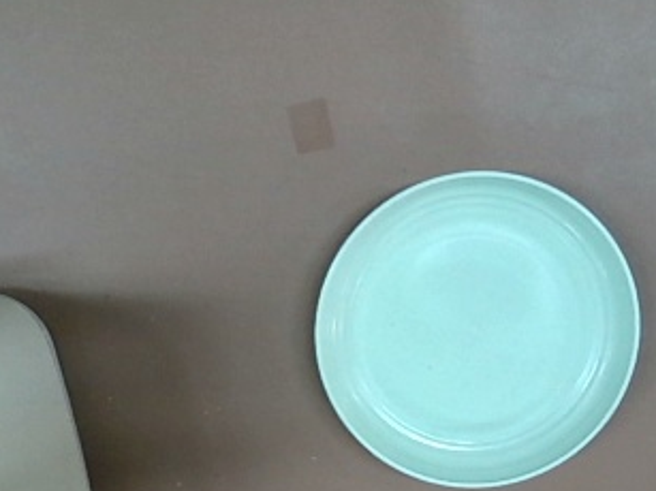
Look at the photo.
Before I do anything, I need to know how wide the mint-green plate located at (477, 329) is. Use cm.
Looks like 19.9 cm.
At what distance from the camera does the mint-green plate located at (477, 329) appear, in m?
Somewhere near 0.525 m.
